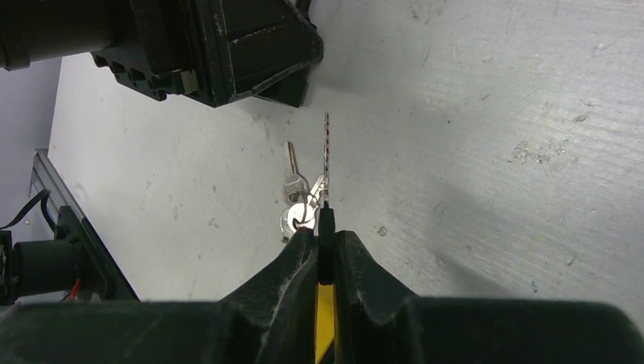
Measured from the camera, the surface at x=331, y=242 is 13.1 centimetres away.
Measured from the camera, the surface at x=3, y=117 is 60.7 centimetres away.
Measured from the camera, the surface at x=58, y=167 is 58.6 centimetres away.
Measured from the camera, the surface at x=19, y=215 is 46.1 centimetres away.
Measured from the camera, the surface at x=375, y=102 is 19.5 centimetres away.
